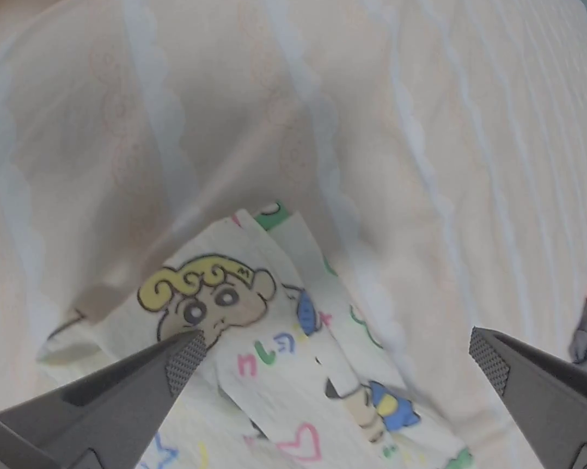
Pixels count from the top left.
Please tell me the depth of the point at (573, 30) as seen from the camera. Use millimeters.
Approximately 333 millimetres
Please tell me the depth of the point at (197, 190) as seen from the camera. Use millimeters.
Approximately 128 millimetres
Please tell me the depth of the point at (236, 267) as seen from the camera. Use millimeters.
Approximately 108 millimetres
